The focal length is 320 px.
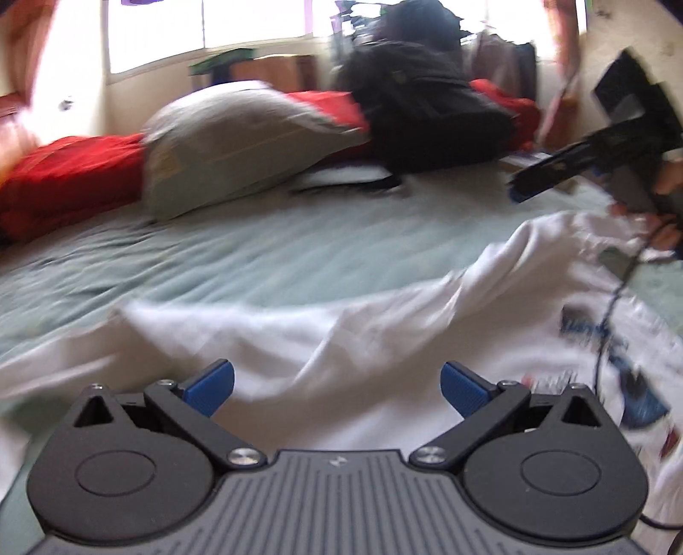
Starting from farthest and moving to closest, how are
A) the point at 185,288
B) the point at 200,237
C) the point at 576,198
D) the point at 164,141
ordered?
the point at 576,198
the point at 164,141
the point at 200,237
the point at 185,288

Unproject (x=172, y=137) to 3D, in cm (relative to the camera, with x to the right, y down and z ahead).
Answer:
(-31.5, -28.7, 49.8)

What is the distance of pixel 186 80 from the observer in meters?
1.742

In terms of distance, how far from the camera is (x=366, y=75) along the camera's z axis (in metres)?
0.637

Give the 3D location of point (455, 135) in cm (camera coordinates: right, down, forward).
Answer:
(21.6, -28.1, 51.2)

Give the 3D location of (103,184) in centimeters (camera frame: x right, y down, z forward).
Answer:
(-49.6, -22.0, 51.4)

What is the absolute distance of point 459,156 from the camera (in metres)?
0.567

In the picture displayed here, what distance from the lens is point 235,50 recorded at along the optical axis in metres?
1.332

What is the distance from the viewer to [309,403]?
6.70 inches

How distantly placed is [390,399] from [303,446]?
61mm

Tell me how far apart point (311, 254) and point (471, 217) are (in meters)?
0.264

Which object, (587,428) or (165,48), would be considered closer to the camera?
(587,428)

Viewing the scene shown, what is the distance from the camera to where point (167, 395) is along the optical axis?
0.082 metres

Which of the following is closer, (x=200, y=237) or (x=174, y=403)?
(x=174, y=403)

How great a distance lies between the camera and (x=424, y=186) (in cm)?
55.4

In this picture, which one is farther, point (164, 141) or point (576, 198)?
point (576, 198)

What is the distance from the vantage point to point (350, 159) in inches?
25.54

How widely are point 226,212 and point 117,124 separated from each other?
228.8 centimetres

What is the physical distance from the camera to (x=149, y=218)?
425mm

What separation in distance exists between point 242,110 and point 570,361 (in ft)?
2.084

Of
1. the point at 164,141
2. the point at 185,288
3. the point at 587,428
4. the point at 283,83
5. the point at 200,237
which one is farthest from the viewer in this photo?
the point at 283,83

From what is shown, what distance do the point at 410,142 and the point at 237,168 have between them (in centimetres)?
32.7

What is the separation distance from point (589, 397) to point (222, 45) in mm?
2597
